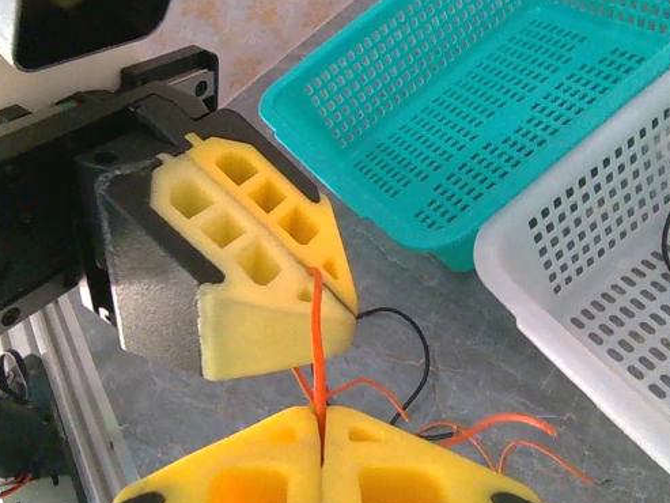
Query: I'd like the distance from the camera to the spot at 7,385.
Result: ~54.3 centimeters.
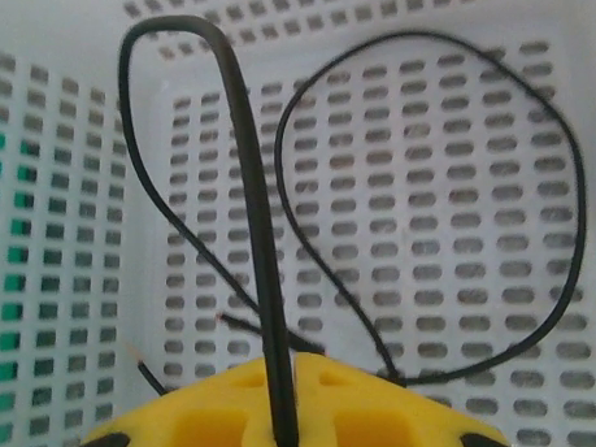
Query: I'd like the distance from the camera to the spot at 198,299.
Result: ~22.6 centimeters.
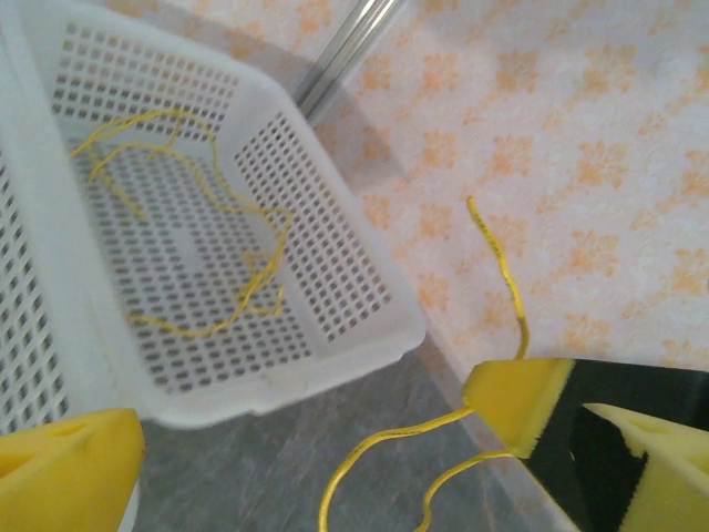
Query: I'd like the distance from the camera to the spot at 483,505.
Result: ~45.4 centimeters.
